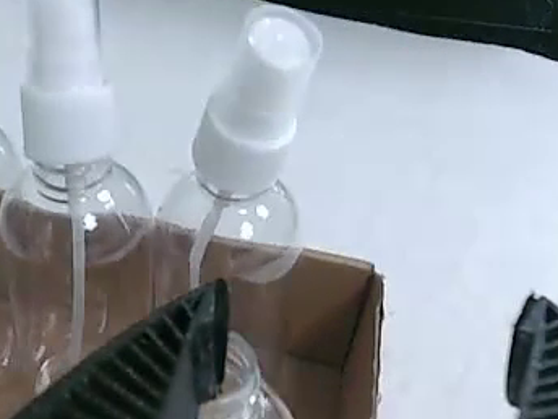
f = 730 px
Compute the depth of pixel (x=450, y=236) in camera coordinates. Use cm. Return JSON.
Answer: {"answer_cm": 34.9}
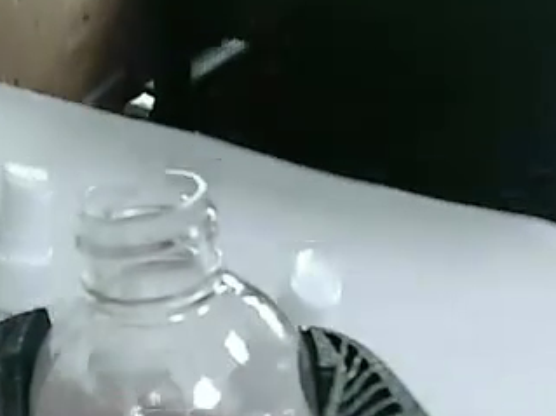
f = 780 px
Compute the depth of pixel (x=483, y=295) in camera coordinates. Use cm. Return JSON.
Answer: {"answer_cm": 46.0}
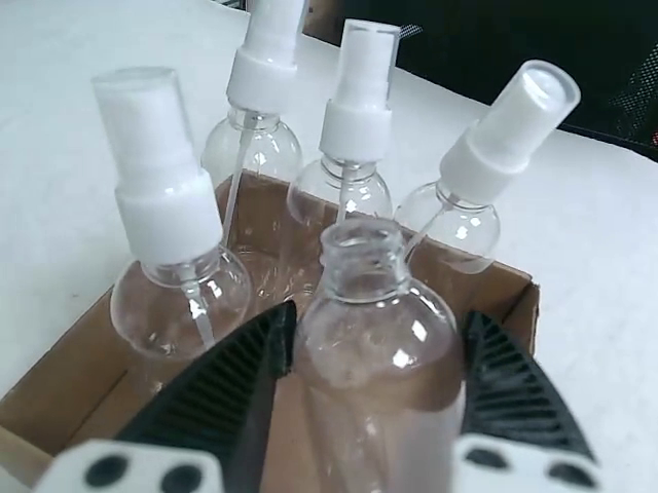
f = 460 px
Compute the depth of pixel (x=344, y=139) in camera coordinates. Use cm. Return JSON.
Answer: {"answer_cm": 16.1}
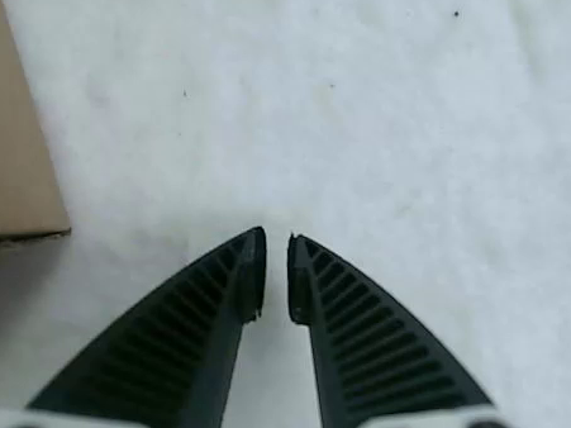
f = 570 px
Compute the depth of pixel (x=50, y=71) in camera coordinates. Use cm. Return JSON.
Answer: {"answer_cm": 17.0}
